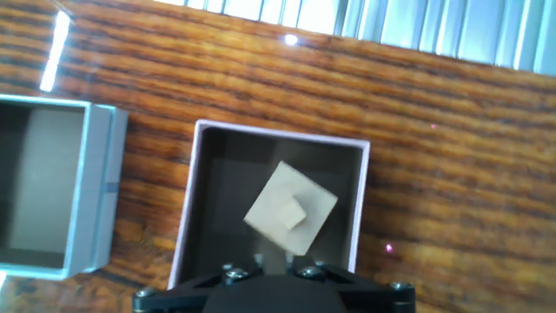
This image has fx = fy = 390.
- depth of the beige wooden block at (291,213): 0.316 meters
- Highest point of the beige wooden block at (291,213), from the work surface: 0.085 meters
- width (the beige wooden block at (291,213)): 0.021 meters
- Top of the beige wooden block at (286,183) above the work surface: 0.071 meters
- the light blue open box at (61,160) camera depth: 0.399 meters
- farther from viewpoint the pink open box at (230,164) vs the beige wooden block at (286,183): the pink open box
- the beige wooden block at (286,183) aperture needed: 0.056 meters
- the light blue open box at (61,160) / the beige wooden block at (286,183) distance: 0.238 meters
